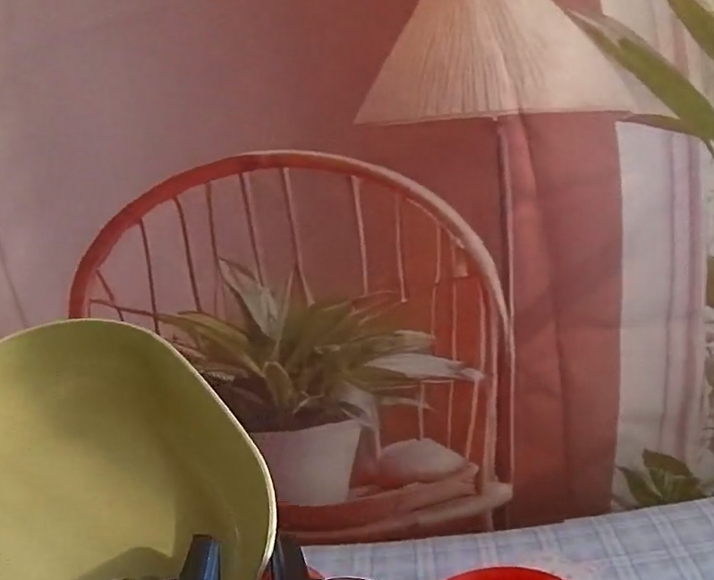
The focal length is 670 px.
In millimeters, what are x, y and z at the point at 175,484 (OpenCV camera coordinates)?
(-49, 53, 173)

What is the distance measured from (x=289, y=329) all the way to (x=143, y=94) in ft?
0.806

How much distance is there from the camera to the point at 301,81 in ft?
1.772

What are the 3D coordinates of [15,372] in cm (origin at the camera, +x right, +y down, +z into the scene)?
(-10.9, 2.4, 19.3)

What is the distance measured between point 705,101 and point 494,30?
0.210 metres

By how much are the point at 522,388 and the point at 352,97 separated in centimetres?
31.0

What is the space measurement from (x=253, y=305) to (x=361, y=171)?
0.499 feet

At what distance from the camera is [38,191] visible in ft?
1.840

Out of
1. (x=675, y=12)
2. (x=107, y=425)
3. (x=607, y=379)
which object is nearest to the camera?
(x=107, y=425)

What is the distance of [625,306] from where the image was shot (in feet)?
1.969

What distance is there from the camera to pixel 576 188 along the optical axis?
1.859ft

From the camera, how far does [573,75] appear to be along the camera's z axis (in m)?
0.538

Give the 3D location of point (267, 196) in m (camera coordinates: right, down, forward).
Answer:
(-0.074, -0.080, 0.565)

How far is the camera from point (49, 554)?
0.164 meters

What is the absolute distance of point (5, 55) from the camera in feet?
1.727

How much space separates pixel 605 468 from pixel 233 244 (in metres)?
0.435

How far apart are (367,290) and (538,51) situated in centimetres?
26.0

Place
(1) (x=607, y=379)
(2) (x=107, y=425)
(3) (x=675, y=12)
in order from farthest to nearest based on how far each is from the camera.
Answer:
1. (1) (x=607, y=379)
2. (3) (x=675, y=12)
3. (2) (x=107, y=425)

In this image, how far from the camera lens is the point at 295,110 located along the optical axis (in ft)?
1.790

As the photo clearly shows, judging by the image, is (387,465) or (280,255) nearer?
(280,255)

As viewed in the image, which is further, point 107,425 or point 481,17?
point 481,17

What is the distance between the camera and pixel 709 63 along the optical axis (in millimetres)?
535
